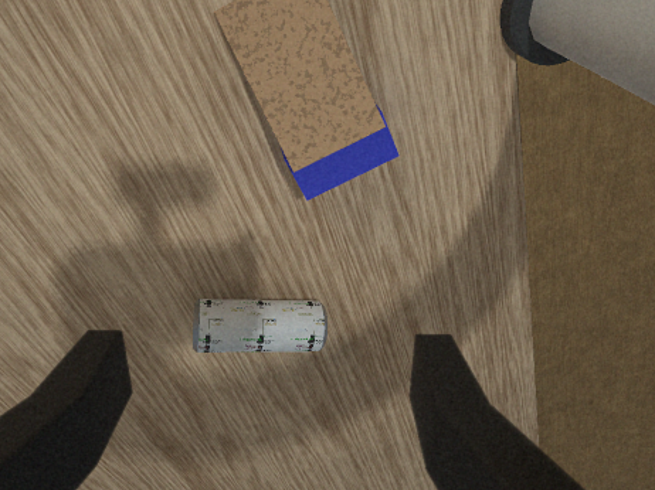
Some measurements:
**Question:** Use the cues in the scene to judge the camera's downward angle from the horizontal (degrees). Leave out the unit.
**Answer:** 52

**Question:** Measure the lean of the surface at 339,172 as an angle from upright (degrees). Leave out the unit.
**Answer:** 90

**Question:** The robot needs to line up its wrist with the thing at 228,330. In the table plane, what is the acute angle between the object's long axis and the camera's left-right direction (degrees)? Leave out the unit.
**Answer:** 11

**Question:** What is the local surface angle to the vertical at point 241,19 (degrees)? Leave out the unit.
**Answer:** 64

